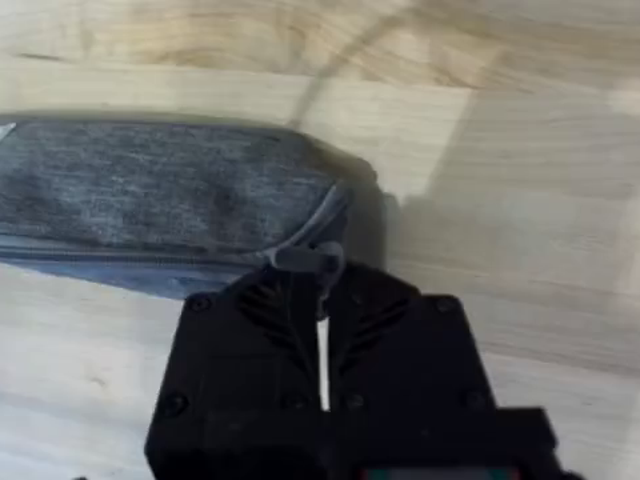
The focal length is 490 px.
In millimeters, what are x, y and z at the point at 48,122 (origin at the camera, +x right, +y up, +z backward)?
(-137, 60, -246)

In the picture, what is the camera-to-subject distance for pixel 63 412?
0.354m

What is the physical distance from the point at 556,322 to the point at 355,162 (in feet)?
0.442

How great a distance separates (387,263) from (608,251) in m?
0.109

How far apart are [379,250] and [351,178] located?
0.138 feet

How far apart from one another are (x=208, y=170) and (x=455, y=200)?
123 millimetres

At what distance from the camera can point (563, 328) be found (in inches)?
10.09

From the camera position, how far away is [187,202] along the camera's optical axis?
0.209 meters

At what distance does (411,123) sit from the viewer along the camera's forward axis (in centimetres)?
24.1

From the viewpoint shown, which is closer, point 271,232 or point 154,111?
point 271,232

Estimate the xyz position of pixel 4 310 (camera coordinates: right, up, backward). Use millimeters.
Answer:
(-217, -48, -336)

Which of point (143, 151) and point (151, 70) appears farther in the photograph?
point (151, 70)

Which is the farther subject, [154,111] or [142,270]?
[154,111]

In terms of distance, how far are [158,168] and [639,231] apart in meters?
0.227

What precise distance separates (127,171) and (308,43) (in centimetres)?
10.7

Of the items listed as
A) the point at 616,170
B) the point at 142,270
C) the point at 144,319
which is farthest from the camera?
the point at 144,319

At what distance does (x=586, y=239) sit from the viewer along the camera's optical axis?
0.788ft

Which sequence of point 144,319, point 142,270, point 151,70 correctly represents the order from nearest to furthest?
point 142,270
point 151,70
point 144,319

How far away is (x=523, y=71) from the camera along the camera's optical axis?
223 millimetres

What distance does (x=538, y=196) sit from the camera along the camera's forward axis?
0.783ft

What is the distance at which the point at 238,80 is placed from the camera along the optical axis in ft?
0.828

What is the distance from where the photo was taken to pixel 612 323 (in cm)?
25.0

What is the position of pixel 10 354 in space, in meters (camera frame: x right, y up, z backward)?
(-0.221, -0.081, -0.348)
